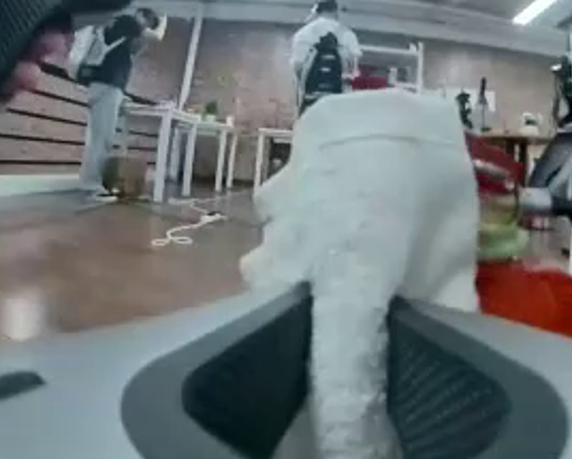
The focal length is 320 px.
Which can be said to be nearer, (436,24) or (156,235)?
(156,235)

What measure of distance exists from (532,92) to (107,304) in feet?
17.16

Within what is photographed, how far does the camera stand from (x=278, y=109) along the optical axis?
4138 millimetres

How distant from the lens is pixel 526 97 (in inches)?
139.68

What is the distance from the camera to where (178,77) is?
4.16 meters

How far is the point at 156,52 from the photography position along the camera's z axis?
4118 millimetres

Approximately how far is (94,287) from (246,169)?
3.53 metres

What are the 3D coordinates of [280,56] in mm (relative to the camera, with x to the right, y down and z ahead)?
(-142, -2307, 3972)

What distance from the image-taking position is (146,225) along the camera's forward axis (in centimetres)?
188.0

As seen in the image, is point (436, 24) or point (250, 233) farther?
point (436, 24)

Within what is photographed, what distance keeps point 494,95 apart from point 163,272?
14.994 feet

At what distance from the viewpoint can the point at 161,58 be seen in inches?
162.63

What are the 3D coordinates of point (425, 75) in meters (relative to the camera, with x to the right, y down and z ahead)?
(1.904, -2.050, 3.776)

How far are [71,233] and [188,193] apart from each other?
179.5 centimetres

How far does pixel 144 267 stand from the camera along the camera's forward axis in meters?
1.26

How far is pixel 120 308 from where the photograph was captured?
92.3 cm

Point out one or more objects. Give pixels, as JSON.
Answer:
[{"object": "fire extinguisher", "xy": [534, 265]}, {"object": "cloth", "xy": [376, 220]}]

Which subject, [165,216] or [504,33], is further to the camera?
[504,33]
